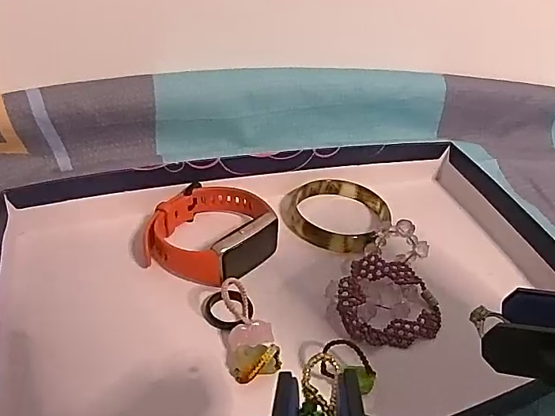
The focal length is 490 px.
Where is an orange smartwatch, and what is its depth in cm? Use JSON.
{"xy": [232, 256], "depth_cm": 23.0}
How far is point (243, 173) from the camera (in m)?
0.284
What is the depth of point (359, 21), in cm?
36.0
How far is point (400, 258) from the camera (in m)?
0.263
